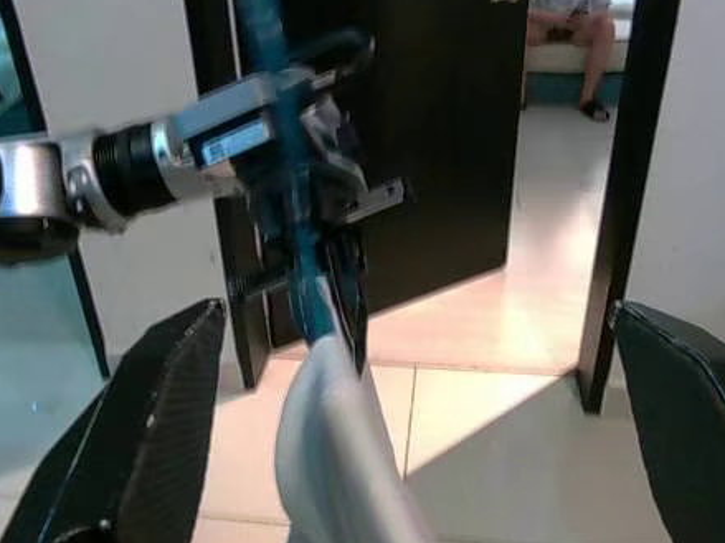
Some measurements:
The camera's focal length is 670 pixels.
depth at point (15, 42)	116.0 cm
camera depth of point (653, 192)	112.7 cm
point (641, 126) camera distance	110.0 cm
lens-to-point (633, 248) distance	117.7 cm
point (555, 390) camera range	141.2 cm
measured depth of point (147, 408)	7.9 cm
